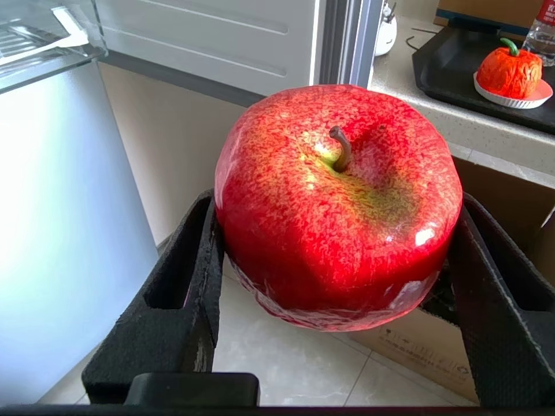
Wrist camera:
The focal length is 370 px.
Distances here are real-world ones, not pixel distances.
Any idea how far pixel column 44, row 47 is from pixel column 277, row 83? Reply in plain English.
Between pixel column 44, row 47 and pixel column 277, row 83, the distance is 45.2 centimetres.
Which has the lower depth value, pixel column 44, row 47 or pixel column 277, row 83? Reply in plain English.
Depth-wise, of pixel column 44, row 47 and pixel column 277, row 83, the nearer is pixel column 277, row 83.
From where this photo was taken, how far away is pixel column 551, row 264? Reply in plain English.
Seen from the camera, pixel column 551, row 264 lies at a depth of 90.8 centimetres.
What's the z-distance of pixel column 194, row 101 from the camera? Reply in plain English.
Seen from the camera, pixel column 194, row 101 lies at a depth of 115.2 centimetres.
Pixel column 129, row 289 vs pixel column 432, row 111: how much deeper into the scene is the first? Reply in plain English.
The depth of pixel column 129, row 289 exceeds that of pixel column 432, row 111 by 57.2 centimetres.
